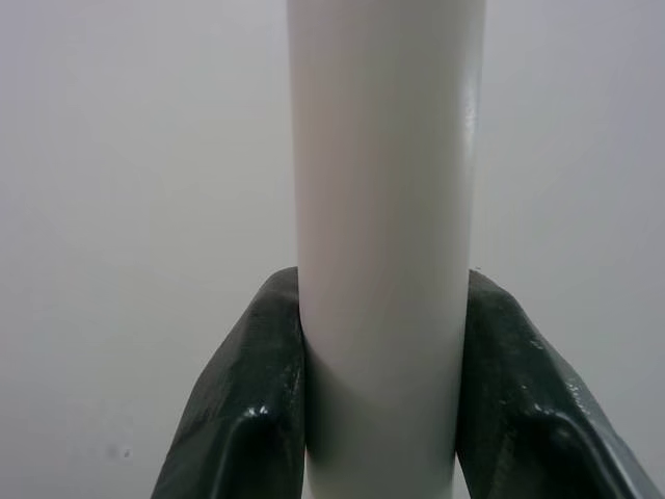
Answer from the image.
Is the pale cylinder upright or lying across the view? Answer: It appears upright in the view.
Along the viewing direction, how far away is point (415, 242)? Answer: 61 mm
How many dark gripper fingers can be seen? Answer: Two dark gripper fingers can be seen.
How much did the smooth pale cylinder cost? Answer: Can't tell from the photo.
Tell me if the spot located at (386, 230) is nearer to the camera than 110 mm. Reply YES or NO. Answer: YES
From where this photo was taken, how far away is point (317, 421)? Answer: 73 mm
80 mm: is point (306, 160) farther than that from the camera? Reply YES or NO. Answer: NO
